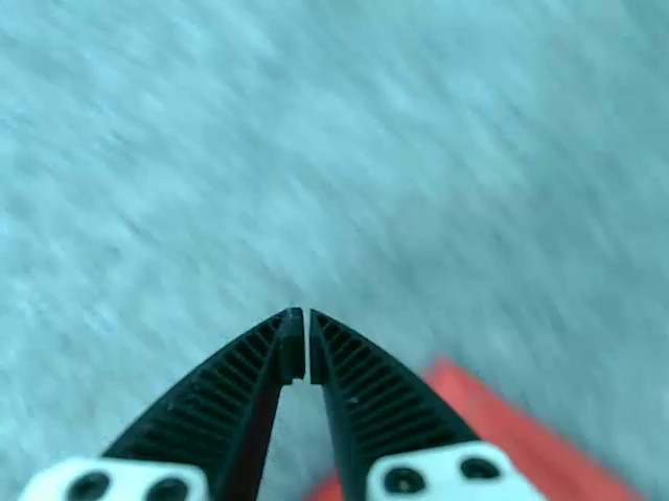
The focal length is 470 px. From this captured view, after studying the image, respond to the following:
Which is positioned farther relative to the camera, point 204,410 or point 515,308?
point 515,308

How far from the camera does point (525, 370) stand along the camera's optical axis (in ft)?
0.58

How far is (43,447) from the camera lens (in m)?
0.18

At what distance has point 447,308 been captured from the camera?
0.555 ft

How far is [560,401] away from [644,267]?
5.9 centimetres

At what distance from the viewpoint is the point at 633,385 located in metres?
0.18

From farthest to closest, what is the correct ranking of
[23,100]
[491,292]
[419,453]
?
[491,292]
[23,100]
[419,453]

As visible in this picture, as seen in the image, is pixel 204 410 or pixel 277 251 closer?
pixel 204 410

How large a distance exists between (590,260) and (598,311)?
0.02 meters

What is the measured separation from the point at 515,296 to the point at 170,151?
0.410 ft

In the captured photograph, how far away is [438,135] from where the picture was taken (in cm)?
14.7

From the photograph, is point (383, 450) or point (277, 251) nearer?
point (383, 450)

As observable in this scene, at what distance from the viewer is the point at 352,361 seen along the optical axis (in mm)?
105

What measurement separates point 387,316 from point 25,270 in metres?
0.12

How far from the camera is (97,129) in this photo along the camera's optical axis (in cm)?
14.1

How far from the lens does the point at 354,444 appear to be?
0.273 feet

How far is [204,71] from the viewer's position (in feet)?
0.45

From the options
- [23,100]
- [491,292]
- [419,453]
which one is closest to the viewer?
[419,453]

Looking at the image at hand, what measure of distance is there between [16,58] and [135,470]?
0.398 ft

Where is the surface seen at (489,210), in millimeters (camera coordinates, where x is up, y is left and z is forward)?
(11, -55, 157)

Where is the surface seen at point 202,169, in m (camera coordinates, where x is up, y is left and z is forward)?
(0.023, 0.037, 0.146)

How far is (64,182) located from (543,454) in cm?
20.2

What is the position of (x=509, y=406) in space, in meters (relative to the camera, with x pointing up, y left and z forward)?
(-0.063, -0.072, 0.184)
